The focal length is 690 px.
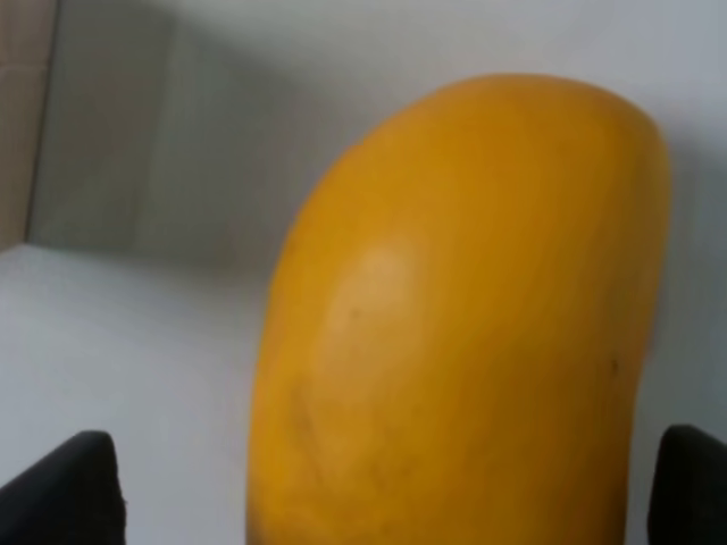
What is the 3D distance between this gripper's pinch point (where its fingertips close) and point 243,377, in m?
0.06

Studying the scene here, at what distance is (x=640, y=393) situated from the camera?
164mm

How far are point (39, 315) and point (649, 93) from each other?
0.14m

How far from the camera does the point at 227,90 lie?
148 millimetres

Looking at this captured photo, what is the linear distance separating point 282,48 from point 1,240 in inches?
2.85

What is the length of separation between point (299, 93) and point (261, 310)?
50mm

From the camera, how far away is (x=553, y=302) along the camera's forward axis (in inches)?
3.83

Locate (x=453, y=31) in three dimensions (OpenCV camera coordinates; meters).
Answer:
(0.018, -0.050, 0.143)

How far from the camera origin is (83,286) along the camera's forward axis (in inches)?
6.34

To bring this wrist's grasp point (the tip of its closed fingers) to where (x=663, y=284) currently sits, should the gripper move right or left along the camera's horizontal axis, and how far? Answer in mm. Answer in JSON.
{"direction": "right", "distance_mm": 64}

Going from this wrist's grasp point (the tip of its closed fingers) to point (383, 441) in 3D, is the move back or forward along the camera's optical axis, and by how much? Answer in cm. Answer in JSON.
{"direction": "back", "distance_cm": 2.4}

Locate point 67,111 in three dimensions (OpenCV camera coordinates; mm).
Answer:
(-63, -34, 148)

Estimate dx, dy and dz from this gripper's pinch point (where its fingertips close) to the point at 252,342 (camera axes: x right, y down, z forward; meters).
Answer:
(-0.029, -0.014, 0.044)

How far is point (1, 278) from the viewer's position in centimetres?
16.2

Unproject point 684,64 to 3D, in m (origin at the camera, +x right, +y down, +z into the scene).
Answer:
(0.065, -0.043, 0.143)

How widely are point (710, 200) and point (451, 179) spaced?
0.261 feet

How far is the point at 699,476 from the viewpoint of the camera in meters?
0.11

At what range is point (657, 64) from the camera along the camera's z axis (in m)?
0.14

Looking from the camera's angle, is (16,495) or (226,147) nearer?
(16,495)

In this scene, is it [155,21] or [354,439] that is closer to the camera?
[354,439]

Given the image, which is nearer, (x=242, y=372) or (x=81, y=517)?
(x=81, y=517)

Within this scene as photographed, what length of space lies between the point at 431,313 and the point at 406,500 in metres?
0.03

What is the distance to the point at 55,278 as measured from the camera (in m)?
0.16

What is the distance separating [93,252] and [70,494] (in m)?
0.07

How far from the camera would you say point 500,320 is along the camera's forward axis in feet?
0.32
